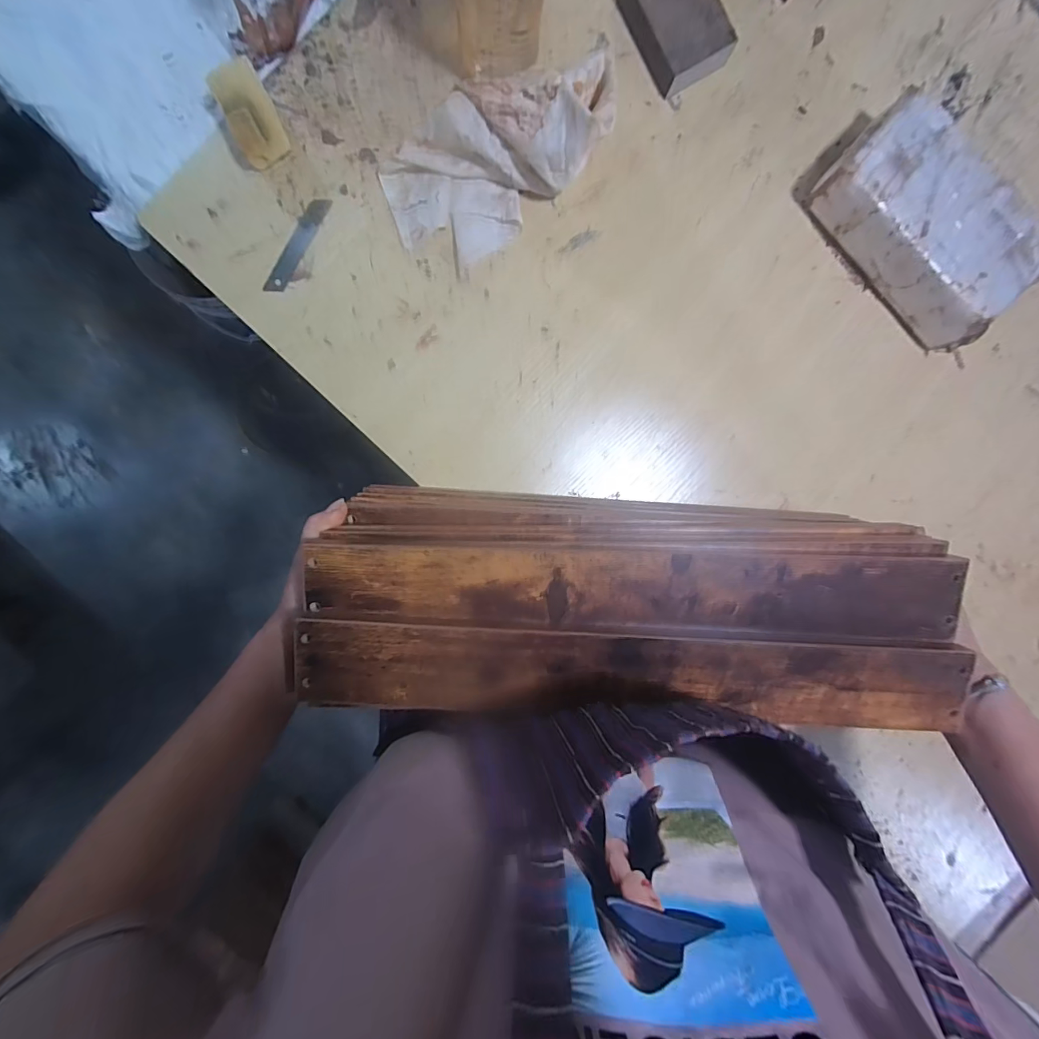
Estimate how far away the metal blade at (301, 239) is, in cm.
40.7
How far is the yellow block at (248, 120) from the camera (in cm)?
38.3
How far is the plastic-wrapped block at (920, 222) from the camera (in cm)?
42.5
